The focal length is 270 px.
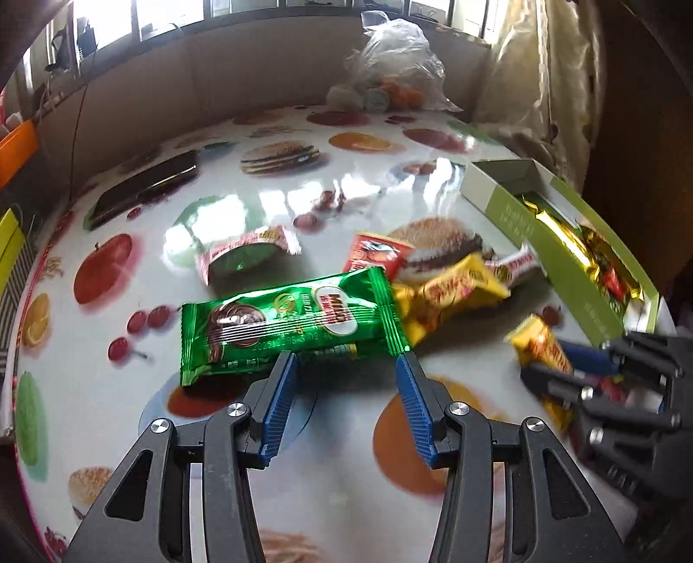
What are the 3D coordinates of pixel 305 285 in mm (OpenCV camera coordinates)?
(-22, -3, 146)

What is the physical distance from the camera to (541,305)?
164mm

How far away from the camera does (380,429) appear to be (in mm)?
118

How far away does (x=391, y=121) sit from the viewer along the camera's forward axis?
36.0 centimetres

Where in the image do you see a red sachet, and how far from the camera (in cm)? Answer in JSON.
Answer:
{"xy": [377, 253], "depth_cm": 16.5}

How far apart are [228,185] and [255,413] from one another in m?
0.233

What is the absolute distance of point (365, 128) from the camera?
0.333 m

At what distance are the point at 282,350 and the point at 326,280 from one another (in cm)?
4.6

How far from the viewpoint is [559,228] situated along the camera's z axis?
179 millimetres

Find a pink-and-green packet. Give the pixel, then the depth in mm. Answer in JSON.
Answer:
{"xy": [243, 256], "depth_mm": 162}

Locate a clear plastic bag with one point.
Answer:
[394,74]

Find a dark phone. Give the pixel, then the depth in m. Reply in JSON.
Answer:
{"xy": [145, 189], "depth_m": 0.230}

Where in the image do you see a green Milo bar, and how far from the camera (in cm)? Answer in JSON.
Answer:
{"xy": [290, 321], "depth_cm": 13.3}

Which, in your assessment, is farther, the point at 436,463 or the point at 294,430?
the point at 294,430

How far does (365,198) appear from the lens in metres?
0.223

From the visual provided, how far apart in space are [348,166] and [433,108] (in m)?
0.286

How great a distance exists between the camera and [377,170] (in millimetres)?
255

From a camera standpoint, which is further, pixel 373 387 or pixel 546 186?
pixel 546 186

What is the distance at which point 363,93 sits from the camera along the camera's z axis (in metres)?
0.364

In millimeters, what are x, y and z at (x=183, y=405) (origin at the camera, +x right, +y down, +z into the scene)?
(-89, 63, 118)

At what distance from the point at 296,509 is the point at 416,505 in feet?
0.190
